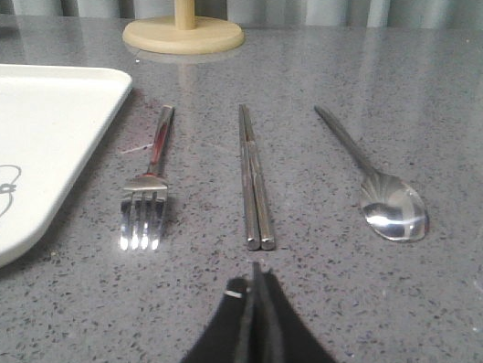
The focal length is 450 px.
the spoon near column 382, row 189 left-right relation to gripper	right
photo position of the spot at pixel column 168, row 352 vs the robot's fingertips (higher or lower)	lower
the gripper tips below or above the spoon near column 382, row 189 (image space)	below
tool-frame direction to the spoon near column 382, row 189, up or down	down
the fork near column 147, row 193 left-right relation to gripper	left
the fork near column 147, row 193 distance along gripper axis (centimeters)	12.9
